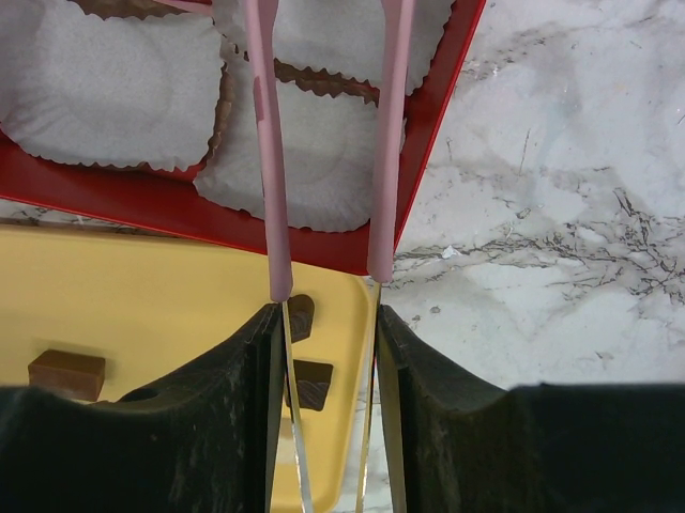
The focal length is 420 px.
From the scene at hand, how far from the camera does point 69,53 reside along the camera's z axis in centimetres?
17.3

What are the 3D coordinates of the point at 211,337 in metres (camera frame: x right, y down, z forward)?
(-0.078, 0.045, 0.242)

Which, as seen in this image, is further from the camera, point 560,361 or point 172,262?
point 560,361

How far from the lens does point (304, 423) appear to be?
0.905ft

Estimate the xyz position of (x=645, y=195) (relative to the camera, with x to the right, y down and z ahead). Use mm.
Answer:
(161, -35, 223)

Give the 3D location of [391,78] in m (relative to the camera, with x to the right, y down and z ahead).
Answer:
(0.012, -0.049, 0.112)

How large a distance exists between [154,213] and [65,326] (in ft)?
0.41

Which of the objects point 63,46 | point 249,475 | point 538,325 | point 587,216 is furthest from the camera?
point 538,325

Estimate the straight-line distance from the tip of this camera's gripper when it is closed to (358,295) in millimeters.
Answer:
85

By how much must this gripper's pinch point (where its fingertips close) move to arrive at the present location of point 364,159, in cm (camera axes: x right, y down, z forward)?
(1.5, -6.7, 4.9)

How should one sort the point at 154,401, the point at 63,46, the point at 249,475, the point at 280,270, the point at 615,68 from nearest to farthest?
the point at 154,401 < the point at 249,475 < the point at 280,270 < the point at 63,46 < the point at 615,68

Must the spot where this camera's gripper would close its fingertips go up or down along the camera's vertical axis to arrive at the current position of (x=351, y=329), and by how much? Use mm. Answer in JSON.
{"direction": "down", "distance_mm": 21}

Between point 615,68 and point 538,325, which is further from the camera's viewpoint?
point 538,325

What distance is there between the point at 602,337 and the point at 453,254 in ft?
0.40

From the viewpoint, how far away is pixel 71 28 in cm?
16.7

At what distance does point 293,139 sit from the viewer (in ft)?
0.64

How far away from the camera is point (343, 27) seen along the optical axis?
17.5 cm

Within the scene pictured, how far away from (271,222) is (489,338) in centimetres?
18.6

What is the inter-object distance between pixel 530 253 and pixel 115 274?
0.23 metres

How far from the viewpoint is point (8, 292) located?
0.725 feet

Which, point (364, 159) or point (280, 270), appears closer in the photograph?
point (280, 270)

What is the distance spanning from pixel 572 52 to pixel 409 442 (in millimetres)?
198

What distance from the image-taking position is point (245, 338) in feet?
0.35

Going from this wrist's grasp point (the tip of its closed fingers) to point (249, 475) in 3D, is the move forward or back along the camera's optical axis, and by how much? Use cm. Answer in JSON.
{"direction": "back", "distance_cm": 5.9}

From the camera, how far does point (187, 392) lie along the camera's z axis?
7.3 centimetres

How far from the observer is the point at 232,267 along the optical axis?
22.3 centimetres

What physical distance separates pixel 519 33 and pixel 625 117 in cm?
7.0
